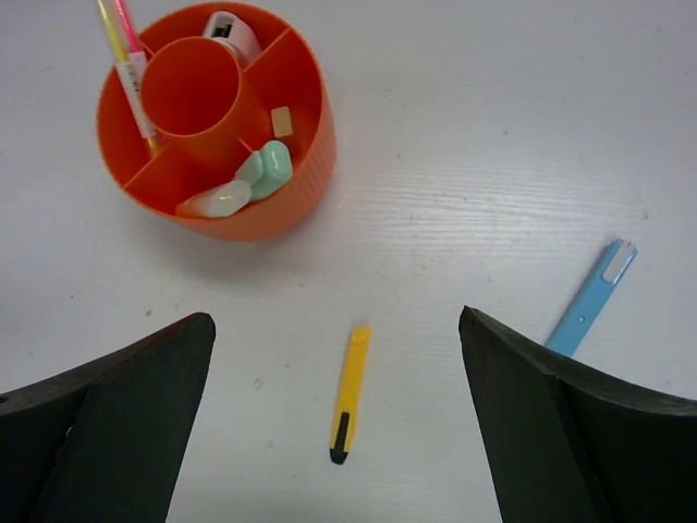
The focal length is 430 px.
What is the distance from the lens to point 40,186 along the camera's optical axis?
14.76 inches

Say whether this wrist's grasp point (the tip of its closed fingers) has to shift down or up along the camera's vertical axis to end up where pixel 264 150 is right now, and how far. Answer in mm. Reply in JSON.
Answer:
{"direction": "up", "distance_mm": 78}

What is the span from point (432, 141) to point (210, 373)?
0.842 ft

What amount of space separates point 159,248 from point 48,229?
4.12 inches

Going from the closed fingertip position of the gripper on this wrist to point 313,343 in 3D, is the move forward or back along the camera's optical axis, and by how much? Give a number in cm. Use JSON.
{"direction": "forward", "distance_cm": 18.4}

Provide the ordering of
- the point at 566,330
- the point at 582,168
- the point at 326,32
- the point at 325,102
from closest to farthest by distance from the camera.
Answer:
1. the point at 325,102
2. the point at 566,330
3. the point at 582,168
4. the point at 326,32

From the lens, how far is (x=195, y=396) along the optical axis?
131 mm

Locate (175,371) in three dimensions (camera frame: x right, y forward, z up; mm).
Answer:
(-48, 118, -29)

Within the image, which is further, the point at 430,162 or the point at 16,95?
the point at 16,95

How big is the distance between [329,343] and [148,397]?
0.23 m

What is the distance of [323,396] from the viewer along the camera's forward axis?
0.33m

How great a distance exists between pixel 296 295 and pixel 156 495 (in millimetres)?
237

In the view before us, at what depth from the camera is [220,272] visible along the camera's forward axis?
349 mm

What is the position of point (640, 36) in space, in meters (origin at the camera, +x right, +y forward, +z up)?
(0.237, 0.347, 0.186)

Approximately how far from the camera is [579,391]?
0.249 feet

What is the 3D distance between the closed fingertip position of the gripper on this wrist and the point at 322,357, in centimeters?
19.0

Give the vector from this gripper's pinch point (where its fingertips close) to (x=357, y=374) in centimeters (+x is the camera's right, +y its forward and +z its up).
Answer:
(1.0, 17.3, -6.2)

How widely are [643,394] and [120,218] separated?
0.39 m

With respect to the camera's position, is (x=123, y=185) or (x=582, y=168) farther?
(x=582, y=168)

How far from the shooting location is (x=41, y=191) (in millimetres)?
374

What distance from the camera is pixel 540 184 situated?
1.103 feet

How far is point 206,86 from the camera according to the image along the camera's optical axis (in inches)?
10.80

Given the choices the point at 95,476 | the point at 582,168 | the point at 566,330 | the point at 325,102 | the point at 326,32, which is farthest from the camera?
the point at 326,32

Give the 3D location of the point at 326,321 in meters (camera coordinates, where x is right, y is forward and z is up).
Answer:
(-0.019, 0.335, -0.044)

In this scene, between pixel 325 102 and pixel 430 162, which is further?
pixel 430 162

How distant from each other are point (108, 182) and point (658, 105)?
458 millimetres

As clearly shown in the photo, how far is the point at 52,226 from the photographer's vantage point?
36.8 cm
